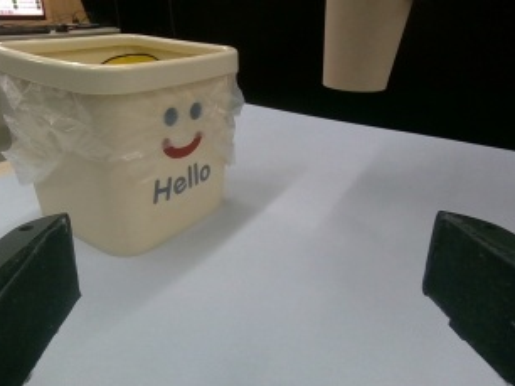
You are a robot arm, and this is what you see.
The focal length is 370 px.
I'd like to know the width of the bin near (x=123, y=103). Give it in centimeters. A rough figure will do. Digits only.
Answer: 20
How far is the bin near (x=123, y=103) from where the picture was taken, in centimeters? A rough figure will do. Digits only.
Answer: 24
